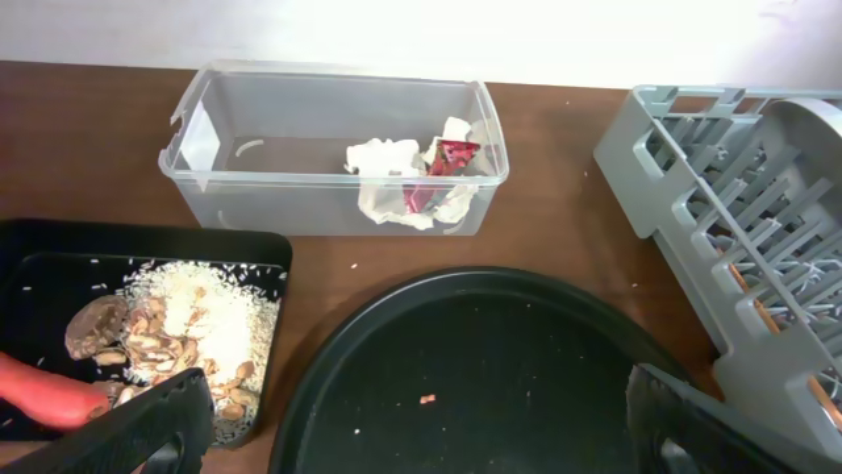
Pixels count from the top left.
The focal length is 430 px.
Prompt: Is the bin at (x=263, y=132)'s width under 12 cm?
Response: nope

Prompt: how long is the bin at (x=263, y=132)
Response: roughly 31.2 cm

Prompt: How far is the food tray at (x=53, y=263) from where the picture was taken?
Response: roughly 39.9 cm

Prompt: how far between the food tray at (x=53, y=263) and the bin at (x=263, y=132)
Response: roughly 25.0 cm

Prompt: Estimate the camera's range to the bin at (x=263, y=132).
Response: roughly 52.2 cm

